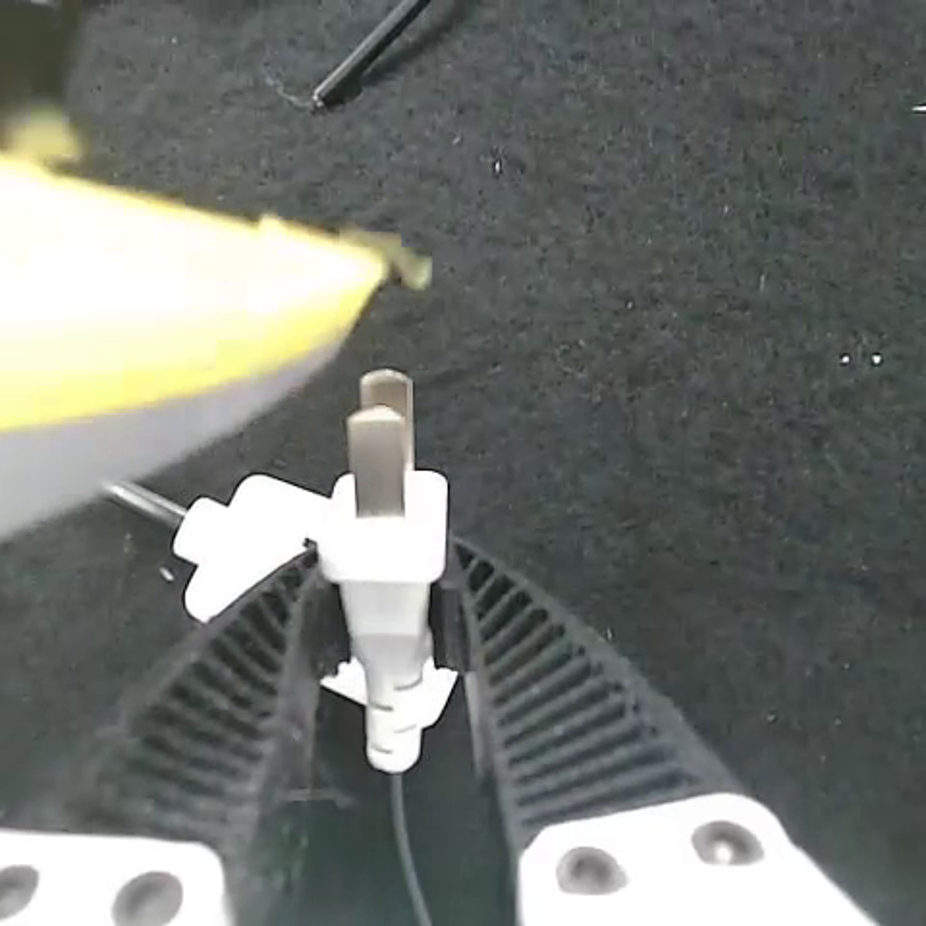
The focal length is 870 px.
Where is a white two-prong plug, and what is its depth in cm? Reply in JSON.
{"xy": [382, 529], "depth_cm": 11.2}
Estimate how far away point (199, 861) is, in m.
0.072
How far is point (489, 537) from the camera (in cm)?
17.5
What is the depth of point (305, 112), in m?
0.189
